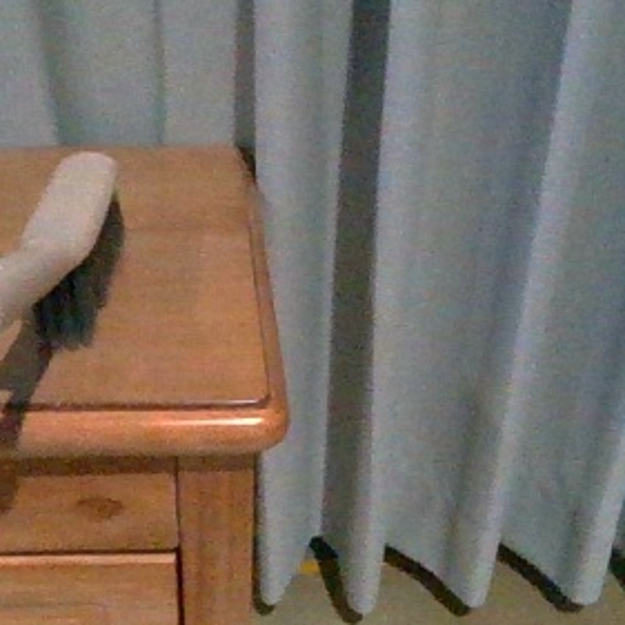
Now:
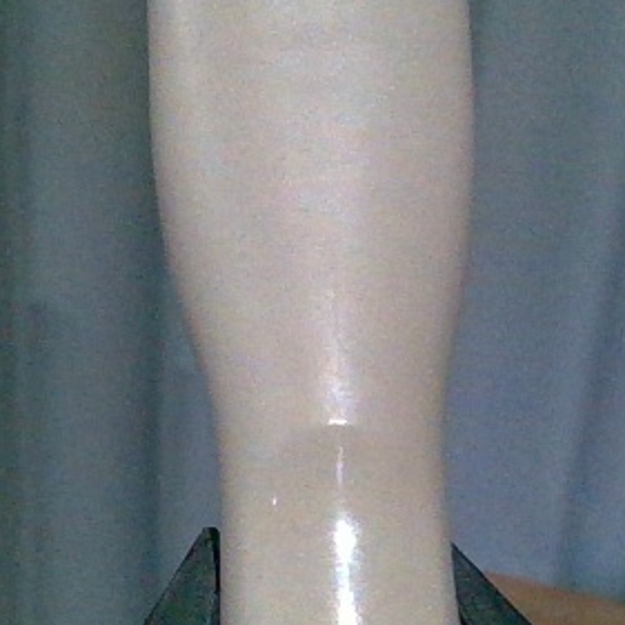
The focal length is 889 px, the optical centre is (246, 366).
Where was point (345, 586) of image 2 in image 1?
moved
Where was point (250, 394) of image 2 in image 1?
moved
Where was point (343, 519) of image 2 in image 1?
moved
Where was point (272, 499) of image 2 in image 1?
moved
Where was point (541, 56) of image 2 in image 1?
out of view
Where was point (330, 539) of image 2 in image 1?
moved
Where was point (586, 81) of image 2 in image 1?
out of view
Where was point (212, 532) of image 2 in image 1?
on the gripper
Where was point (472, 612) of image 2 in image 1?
on the gripper
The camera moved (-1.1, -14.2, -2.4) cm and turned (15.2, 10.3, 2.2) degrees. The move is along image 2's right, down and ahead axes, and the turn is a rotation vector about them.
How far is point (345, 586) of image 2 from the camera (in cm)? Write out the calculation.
In image 1: it moved, so can't triangulate
Estimated depth ≈ 7.9 cm
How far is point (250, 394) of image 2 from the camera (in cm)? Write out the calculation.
In image 1: it moved, so can't triangulate
Estimated depth ≈ 8.8 cm
